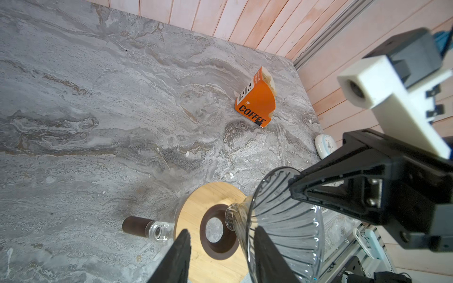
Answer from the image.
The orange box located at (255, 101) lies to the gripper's right.
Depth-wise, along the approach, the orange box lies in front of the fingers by 15 in.
